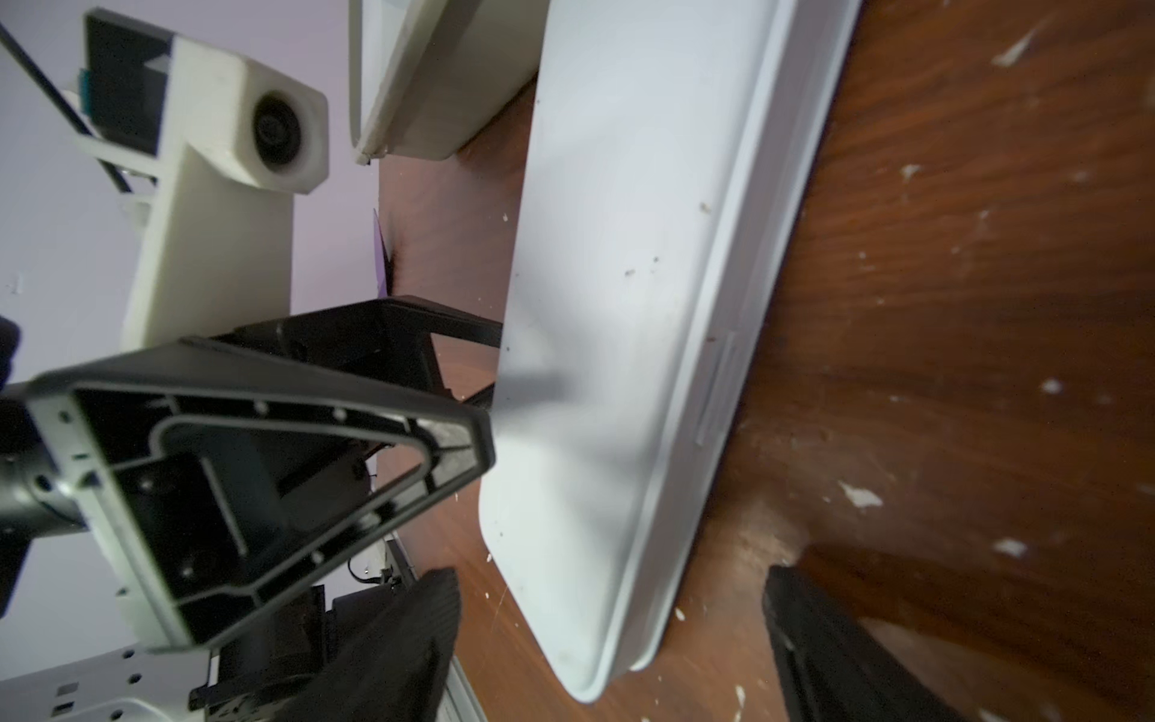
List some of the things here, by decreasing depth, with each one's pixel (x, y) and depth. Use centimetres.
1. white plastic container: [426, 76], 18.2 cm
2. white plastic container: [672, 146], 8.5 cm

